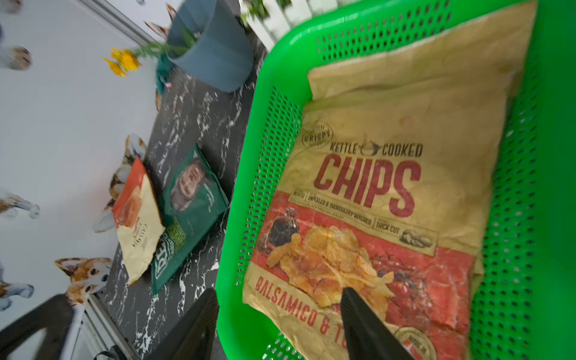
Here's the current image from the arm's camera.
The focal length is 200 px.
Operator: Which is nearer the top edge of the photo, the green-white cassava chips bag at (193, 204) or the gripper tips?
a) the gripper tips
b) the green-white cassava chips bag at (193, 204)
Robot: b
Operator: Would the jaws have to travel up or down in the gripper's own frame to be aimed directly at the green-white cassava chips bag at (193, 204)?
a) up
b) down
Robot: b
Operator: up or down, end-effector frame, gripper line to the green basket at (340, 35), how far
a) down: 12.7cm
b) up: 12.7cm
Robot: b
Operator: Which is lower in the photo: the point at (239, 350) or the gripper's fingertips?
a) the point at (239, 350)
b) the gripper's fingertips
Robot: a
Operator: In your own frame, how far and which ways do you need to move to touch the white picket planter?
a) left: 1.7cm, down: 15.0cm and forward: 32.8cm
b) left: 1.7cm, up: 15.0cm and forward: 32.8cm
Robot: b
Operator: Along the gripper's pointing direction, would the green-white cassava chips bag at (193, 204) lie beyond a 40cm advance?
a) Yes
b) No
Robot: b
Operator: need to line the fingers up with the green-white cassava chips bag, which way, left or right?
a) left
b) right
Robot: a
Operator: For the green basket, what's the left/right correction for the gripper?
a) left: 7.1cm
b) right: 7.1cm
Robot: b
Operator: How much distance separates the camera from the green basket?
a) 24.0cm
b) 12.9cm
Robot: a
